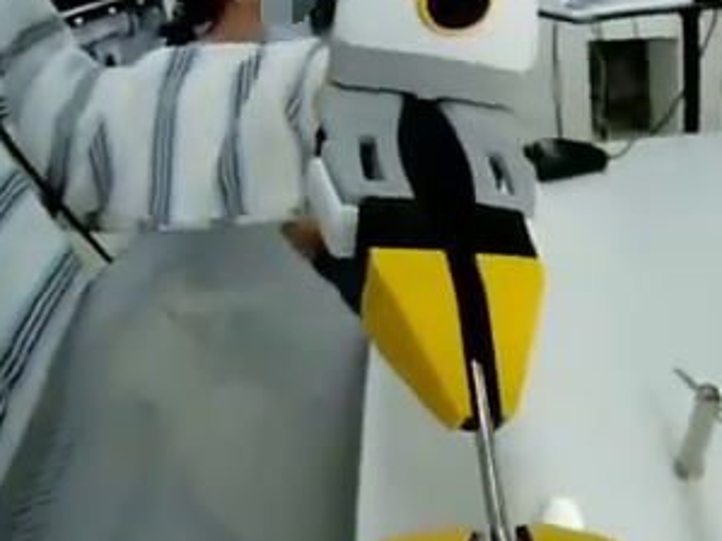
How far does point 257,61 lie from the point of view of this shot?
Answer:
293 millimetres.
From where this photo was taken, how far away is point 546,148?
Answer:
525 millimetres.
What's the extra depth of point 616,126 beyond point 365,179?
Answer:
2020 millimetres.
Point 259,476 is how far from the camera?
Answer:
263 millimetres.
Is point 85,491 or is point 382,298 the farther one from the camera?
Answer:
Point 85,491.
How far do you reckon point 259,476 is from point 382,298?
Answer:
179 millimetres.
